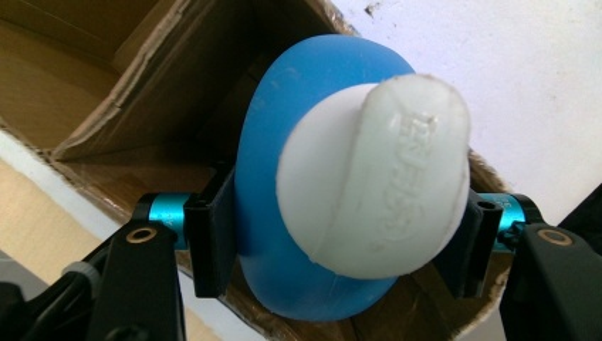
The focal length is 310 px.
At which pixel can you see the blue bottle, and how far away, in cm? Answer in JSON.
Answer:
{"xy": [263, 176], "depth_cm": 8.0}

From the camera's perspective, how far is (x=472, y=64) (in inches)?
10.09

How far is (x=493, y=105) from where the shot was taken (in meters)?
0.261

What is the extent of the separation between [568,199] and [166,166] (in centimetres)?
32.9

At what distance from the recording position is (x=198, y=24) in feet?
0.377

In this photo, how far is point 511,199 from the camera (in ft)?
0.280

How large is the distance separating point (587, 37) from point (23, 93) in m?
0.378

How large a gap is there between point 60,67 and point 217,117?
0.113m

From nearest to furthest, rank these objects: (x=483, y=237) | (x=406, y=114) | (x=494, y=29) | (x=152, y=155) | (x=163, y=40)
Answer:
(x=406, y=114)
(x=483, y=237)
(x=163, y=40)
(x=152, y=155)
(x=494, y=29)

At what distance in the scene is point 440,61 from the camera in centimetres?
25.6

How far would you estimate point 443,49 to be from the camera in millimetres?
254

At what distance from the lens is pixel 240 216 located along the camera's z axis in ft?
0.289

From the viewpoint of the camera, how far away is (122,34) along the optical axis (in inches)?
9.66

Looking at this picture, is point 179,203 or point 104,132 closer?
point 179,203

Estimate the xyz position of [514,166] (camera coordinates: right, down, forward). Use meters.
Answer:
(0.187, -0.003, 0.268)

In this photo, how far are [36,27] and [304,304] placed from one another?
0.223 meters

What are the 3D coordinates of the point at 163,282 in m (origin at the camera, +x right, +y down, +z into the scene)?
(-0.026, 0.021, 0.057)

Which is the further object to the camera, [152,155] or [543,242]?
[152,155]
